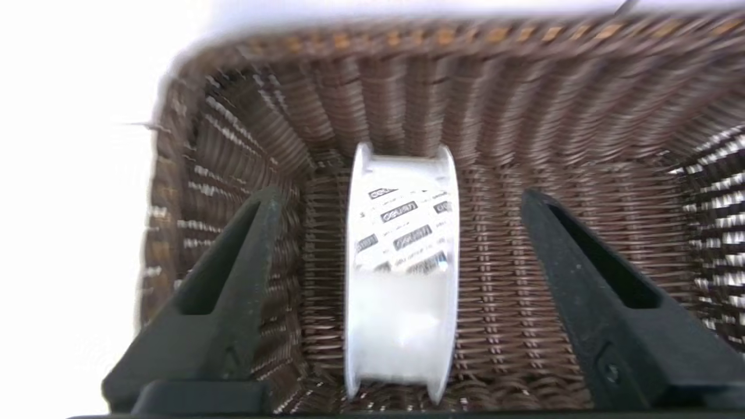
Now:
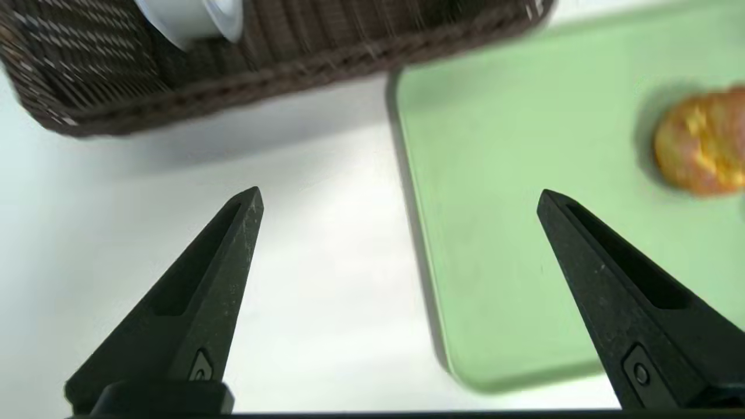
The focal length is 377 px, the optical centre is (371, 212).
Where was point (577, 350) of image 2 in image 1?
out of view
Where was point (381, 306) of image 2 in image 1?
out of view
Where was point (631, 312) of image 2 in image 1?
on the gripper
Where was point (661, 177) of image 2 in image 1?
out of view
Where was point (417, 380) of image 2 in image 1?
out of view
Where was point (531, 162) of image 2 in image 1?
out of view
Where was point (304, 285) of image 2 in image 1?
out of view
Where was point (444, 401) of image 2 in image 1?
out of view
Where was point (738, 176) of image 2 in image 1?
out of view
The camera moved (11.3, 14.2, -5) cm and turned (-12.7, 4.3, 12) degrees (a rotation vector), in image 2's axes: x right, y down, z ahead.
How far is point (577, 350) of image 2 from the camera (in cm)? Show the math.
Same point in image 1: out of view, so can't triangulate
Depth ≈ 29.8 cm
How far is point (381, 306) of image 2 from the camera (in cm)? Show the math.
Same point in image 1: out of view, so can't triangulate
Depth ≈ 30.0 cm
